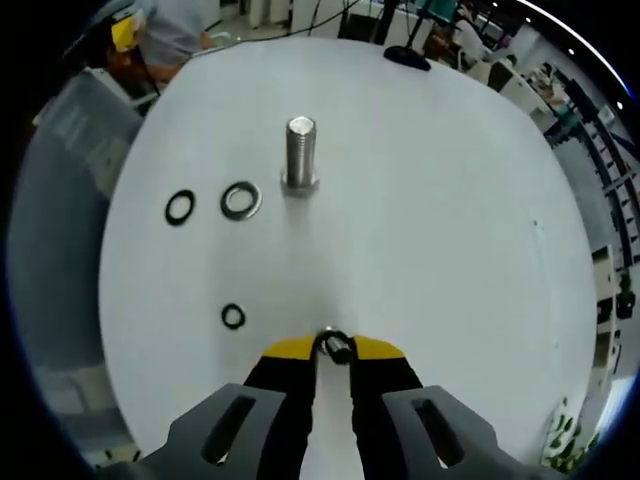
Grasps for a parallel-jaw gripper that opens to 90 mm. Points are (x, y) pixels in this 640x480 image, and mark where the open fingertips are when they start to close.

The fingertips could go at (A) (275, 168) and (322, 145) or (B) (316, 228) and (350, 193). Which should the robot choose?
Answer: A

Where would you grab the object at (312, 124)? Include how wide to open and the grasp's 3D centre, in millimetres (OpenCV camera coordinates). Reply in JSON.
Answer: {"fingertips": [[283, 175], [318, 141]], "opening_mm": 40, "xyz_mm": [-17, -61, 139]}

